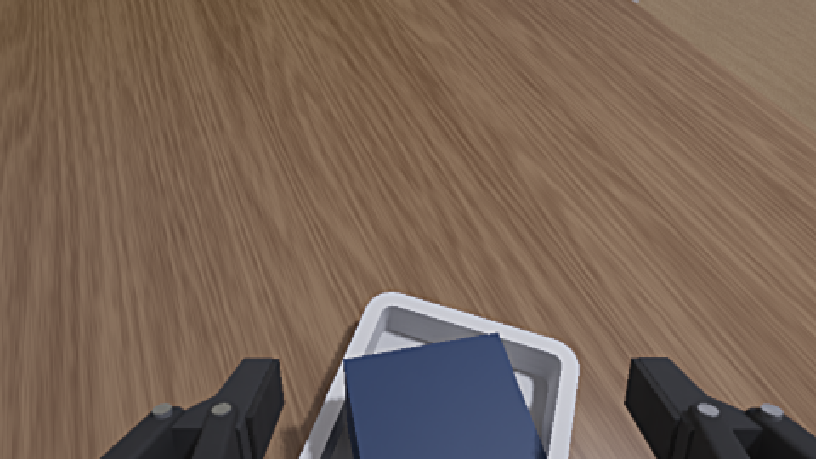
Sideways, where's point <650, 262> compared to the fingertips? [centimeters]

13.1 cm right or so.

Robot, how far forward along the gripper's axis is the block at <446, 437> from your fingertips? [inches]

Still 0.4 in.

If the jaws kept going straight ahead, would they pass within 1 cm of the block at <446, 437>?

no

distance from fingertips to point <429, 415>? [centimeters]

Estimated at 3.2 cm.

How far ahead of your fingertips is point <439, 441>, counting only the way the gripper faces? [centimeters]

Around 1.0 cm to go.

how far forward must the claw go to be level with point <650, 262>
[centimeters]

Roughly 16.8 cm.

